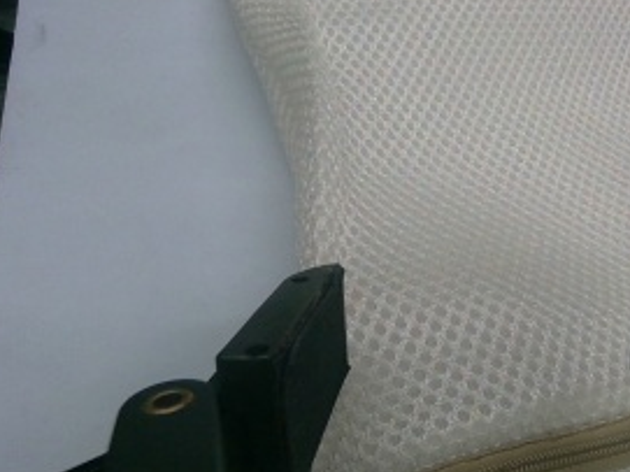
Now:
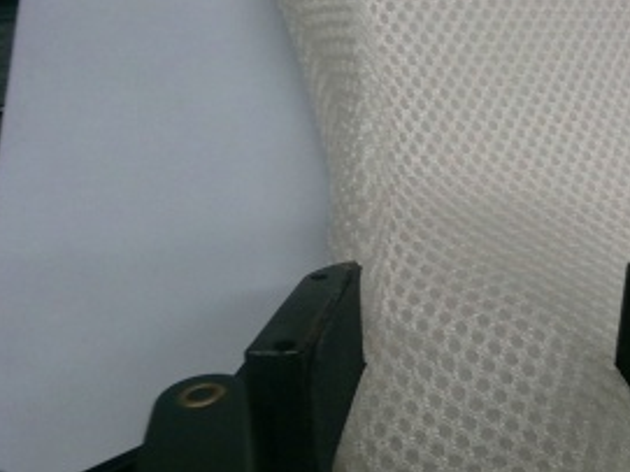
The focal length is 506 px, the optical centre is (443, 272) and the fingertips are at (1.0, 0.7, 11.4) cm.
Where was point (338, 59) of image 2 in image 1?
[295, 77]
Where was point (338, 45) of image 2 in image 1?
[295, 66]
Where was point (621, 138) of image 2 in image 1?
[548, 144]
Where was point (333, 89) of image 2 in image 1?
[293, 104]
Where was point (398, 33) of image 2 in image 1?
[347, 58]
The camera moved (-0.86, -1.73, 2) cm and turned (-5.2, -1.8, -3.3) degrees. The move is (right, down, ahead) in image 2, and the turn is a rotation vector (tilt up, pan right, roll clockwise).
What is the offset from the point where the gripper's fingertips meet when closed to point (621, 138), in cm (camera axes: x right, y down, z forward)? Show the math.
Match in image 1: (548, 144)
Lens distortion: small
With the camera's turn undone = (548, 144) rotated by (5.2, 1.8, 3.3) degrees = (577, 100)
Shift in x = 577 - 621 = -44 px
Pixels from centre = 577 - 443 = 134 px
Depth = (focal length * move right - pixels from centre * move ahead) / shift = (506 * (-0.86) - 134 * 2) / (-44) = (-435.16 - 268) / (-44) = -703.16 / (-44) = 16.0 cm
Right of the camera = (x - centre x) * depth / focal length = (621 - 443) * 16.0 / 506 = 5.6 cm
Down from the camera = (y - centre y) * depth / focal length = (138 - 272) * 16.0 / 506 = -4.2 cm
Offset = (right, down, depth) - fingertips = (5.6, -4.2, 16.0) - (1.0, 0.7, 11.4) = (4.6, -4.9, 4.6) cm
Would the fingertips close on that exact spot? no
